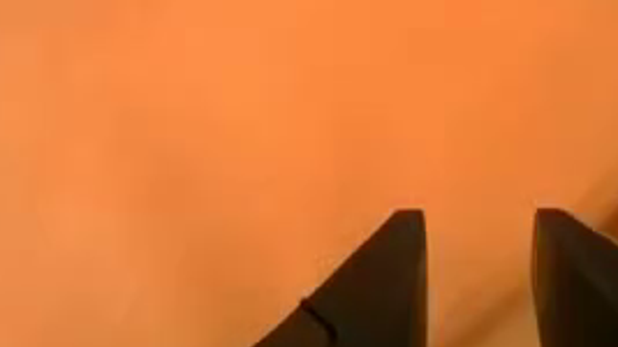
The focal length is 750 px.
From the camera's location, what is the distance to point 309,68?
15.0 centimetres

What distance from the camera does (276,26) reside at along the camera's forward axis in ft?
0.50

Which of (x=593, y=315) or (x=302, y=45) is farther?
(x=302, y=45)

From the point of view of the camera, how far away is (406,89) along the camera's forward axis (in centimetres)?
14.5

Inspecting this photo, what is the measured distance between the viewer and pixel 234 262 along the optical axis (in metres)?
0.14

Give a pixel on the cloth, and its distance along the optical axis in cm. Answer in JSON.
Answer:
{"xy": [130, 112], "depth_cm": 15.6}

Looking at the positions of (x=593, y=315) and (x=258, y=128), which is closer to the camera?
(x=593, y=315)

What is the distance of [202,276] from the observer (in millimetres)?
145

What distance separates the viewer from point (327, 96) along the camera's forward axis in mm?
148

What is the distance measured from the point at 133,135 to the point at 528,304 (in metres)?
0.08

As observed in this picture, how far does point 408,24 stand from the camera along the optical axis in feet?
0.49

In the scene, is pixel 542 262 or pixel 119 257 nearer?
pixel 542 262

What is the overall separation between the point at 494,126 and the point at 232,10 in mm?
59

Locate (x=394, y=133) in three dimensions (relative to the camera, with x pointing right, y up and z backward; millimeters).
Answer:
(17, 8, -144)

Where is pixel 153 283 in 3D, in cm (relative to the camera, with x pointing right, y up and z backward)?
(-2.8, -2.0, -14.7)

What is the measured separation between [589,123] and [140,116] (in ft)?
0.29

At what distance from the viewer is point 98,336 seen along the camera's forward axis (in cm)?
14.7

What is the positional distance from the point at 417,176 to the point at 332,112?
0.84 inches
